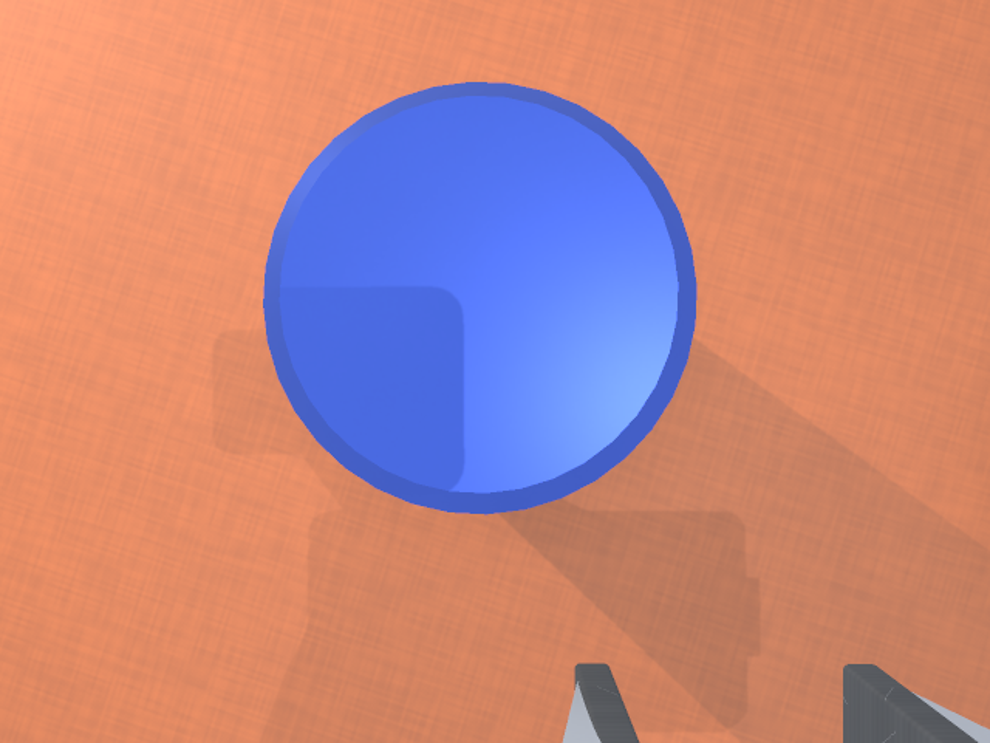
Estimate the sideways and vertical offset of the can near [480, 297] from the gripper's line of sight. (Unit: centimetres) left 4.4 cm / up 7.4 cm
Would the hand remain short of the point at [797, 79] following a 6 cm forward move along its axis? yes
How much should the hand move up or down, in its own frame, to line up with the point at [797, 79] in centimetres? up 15.2 cm
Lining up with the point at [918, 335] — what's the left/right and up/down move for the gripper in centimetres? right 8.7 cm / up 7.4 cm
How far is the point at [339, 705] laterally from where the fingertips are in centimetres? left 8.8 cm
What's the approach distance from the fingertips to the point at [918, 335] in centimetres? ~9.6 cm
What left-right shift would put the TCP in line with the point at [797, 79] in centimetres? right 5.2 cm
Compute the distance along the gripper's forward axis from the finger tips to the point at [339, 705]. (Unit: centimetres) ~9.7 cm
